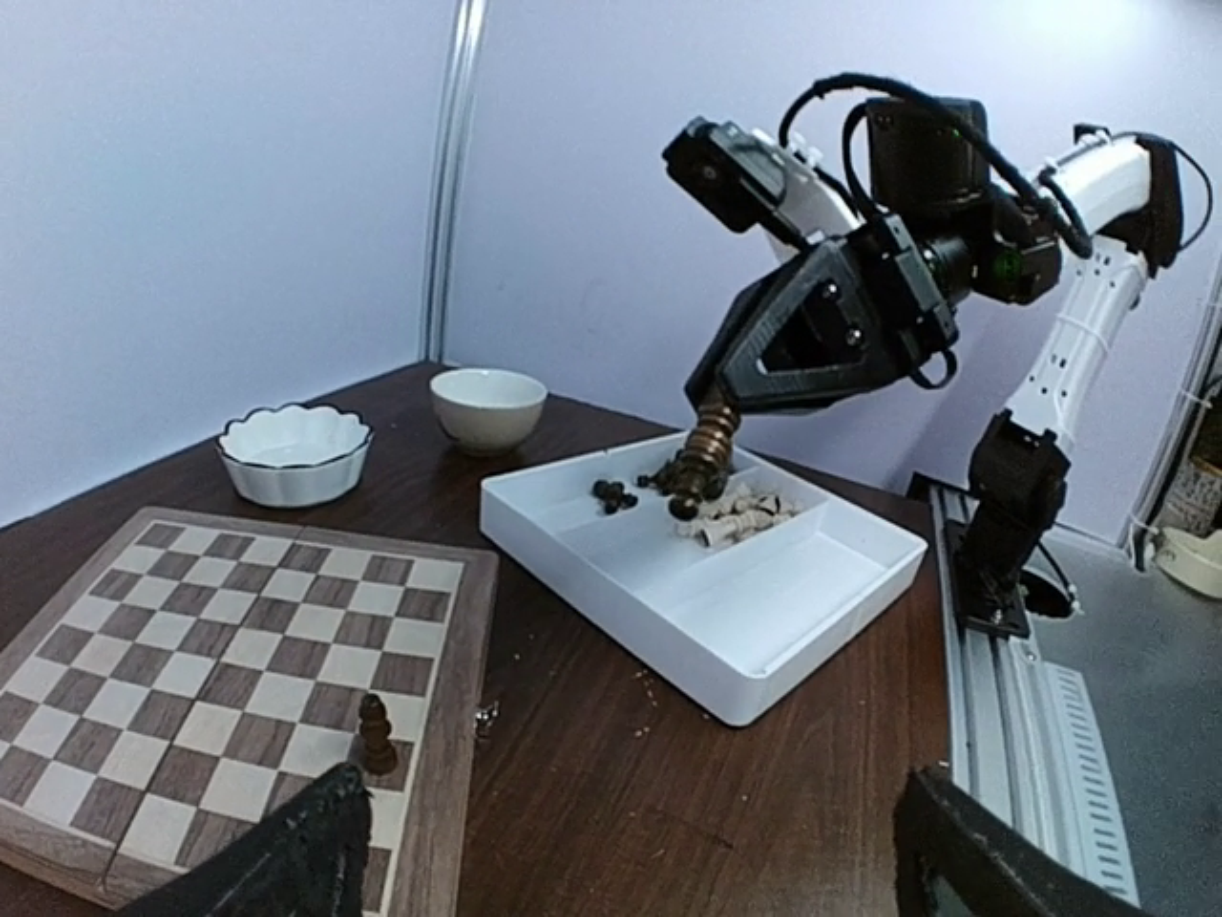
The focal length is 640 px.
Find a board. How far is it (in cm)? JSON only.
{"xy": [184, 686], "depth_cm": 26.5}
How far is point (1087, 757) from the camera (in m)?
0.335
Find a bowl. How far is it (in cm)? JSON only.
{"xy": [489, 409], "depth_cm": 57.3}
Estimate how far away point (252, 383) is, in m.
0.638
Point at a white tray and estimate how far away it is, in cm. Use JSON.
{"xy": [732, 621], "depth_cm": 43.9}
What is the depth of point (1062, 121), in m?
0.536
